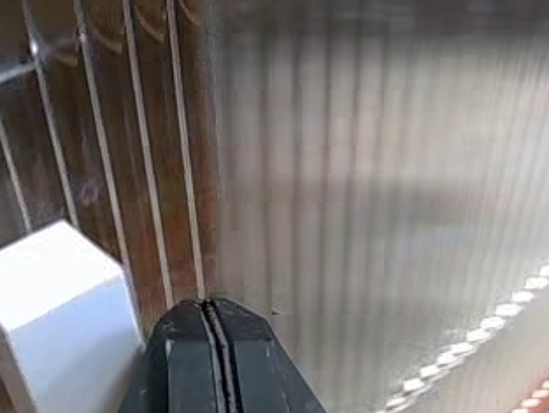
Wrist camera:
- How far off is the point at (153, 0) from whoever took this picture? No need to be exact.
- About 12cm.
- I'd like to know the distance between the point at (107, 210) and the point at (193, 4). No need to be exact.
- About 4cm.
- At what distance from the camera does the point at (107, 210) appear? No need to be exact.
- About 13cm.
- Is the point at (193, 4) nearer the camera than the point at (39, 366) is? Reply YES or NO.
- NO.
- Distance of the point at (21, 320) from the lens? No need to be exact.
- About 8cm.
- how far between the point at (153, 0) and the point at (21, 320)
No need to be exact.
- About 6cm.
